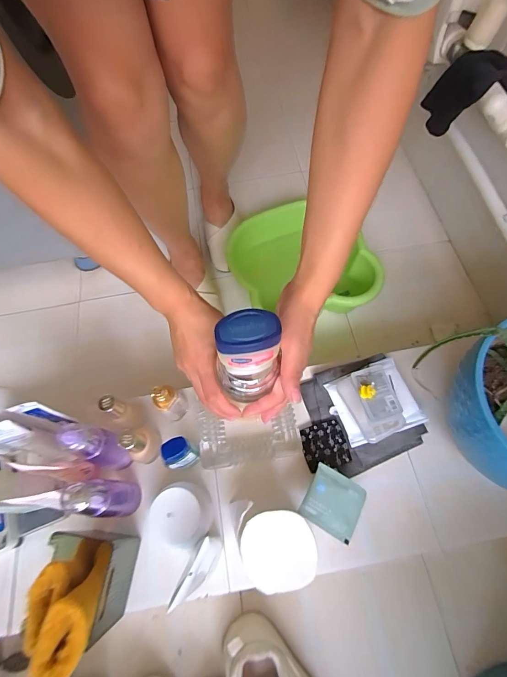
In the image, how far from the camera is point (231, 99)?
1.580 feet

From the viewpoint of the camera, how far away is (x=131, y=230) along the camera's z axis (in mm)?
336

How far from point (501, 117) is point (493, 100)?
28 mm

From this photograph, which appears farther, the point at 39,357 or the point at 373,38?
the point at 39,357

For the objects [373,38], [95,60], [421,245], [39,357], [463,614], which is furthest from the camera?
[421,245]

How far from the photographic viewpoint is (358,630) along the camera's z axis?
1.697 ft

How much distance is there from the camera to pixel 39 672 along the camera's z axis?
12.60 inches

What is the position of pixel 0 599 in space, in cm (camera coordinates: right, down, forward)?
(-33.5, 34.4, 46.5)

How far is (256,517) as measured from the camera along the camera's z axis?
40.1 cm

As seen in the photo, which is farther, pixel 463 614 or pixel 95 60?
pixel 463 614

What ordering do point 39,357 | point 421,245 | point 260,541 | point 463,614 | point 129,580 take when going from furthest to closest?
point 421,245
point 39,357
point 463,614
point 129,580
point 260,541

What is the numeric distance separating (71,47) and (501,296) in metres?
0.734

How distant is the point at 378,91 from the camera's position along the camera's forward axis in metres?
0.255

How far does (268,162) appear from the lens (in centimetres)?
94.2

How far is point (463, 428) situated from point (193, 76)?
531 millimetres

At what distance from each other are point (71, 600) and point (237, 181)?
2.995 feet

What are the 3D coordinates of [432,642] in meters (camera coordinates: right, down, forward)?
(0.259, 0.440, 0.512)

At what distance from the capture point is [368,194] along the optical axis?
290 millimetres

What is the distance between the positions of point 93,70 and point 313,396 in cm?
48.8

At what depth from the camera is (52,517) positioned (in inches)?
19.86

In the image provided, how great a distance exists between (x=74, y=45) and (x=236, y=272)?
0.409m

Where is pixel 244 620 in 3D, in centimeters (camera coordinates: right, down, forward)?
(-1.4, 41.3, 51.6)
